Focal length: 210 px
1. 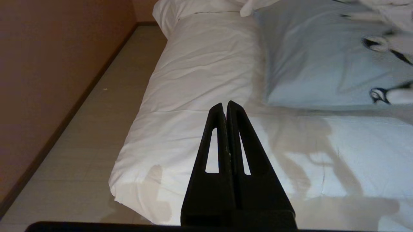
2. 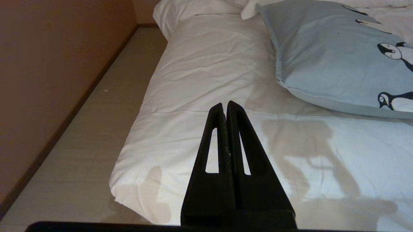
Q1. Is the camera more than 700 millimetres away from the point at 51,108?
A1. yes

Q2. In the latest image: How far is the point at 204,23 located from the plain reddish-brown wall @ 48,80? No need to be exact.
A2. ~921 millimetres

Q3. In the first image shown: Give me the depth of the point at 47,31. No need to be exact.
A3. ~1123 millimetres

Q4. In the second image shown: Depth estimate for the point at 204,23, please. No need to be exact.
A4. ~905 millimetres

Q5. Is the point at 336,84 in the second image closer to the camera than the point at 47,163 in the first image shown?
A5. yes

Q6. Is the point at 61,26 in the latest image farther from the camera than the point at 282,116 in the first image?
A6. yes

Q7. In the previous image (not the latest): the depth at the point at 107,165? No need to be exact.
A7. ~1106 millimetres

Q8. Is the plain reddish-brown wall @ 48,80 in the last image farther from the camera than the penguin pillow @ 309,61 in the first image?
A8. yes

